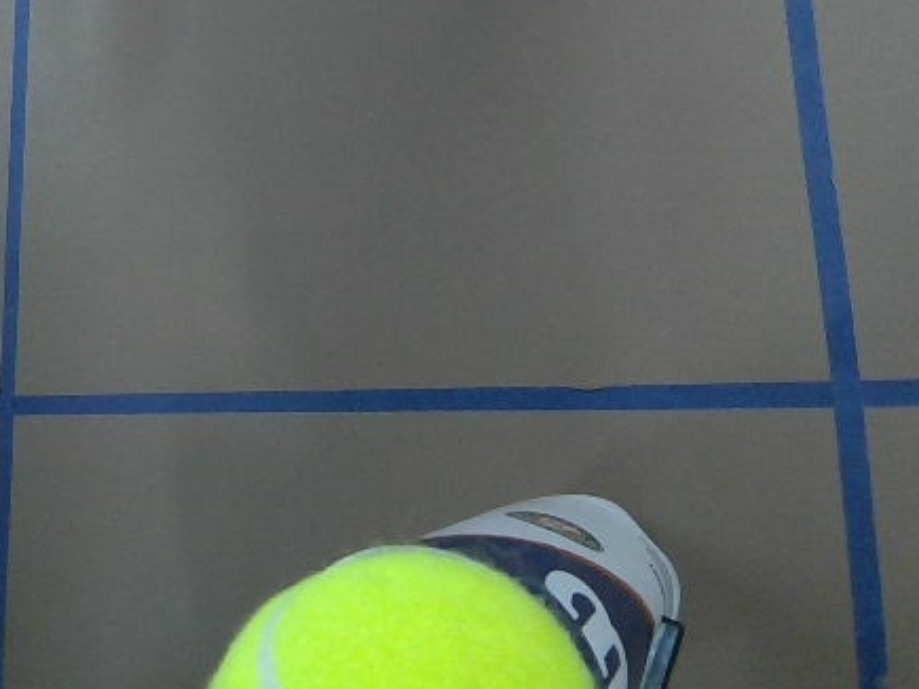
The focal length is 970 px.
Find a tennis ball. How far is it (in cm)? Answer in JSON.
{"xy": [404, 645], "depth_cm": 13.8}
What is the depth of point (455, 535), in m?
0.27
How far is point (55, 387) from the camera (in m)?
0.52
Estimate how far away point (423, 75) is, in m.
0.46
